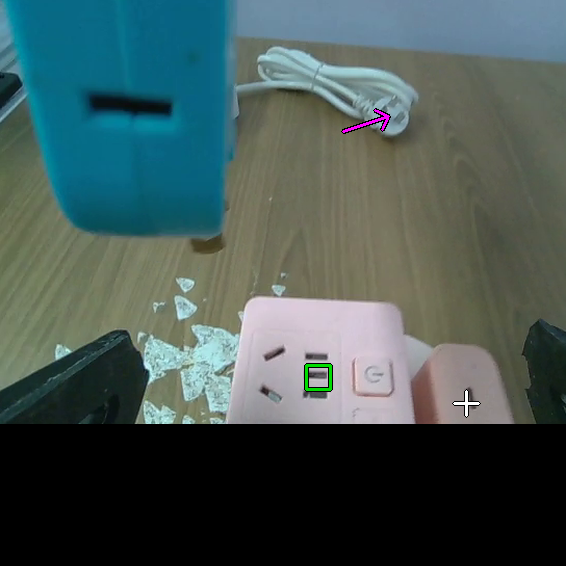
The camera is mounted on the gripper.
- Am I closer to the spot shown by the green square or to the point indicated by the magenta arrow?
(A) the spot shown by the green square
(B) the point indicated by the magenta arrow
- A
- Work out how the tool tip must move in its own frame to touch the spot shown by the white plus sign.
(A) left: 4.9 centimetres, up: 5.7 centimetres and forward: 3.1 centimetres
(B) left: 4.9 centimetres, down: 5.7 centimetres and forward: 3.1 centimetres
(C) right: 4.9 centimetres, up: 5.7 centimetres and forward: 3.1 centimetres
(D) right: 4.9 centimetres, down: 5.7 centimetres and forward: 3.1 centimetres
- D
